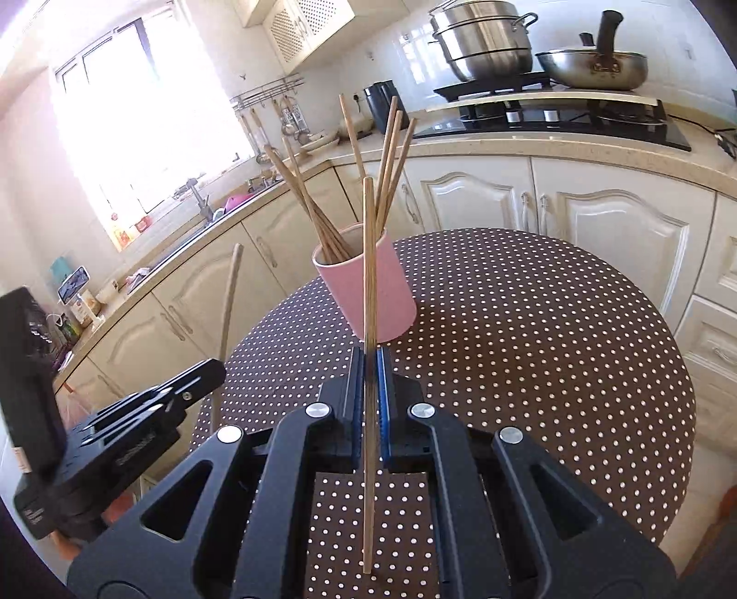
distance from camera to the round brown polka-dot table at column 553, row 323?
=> ~0.239 m
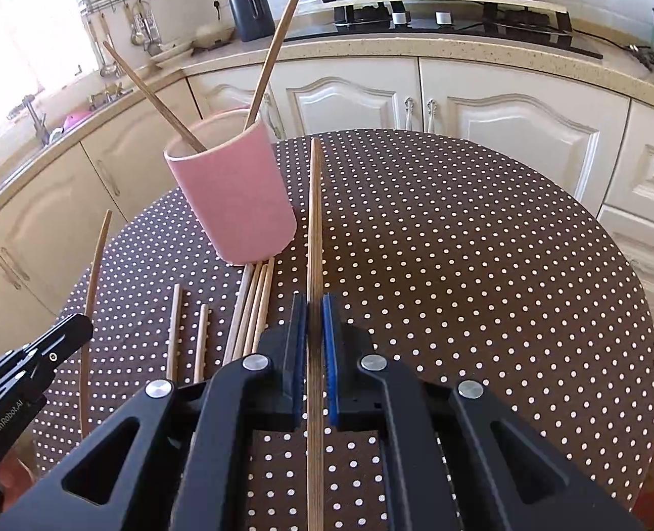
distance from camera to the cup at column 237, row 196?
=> ~0.214 m
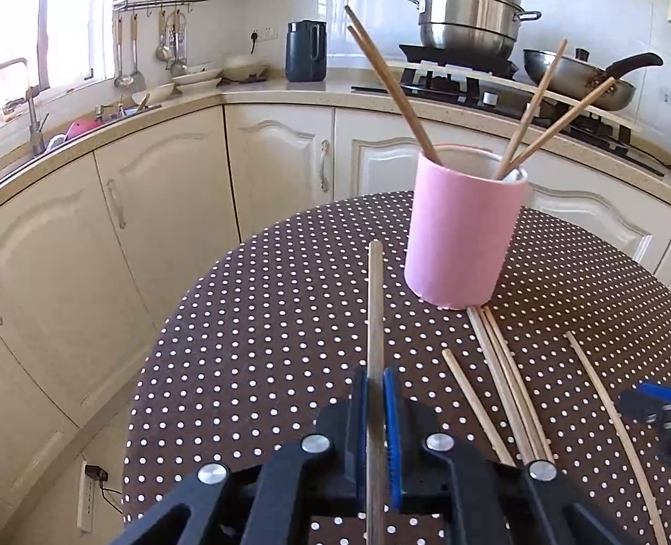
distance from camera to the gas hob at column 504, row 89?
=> ~0.633 m
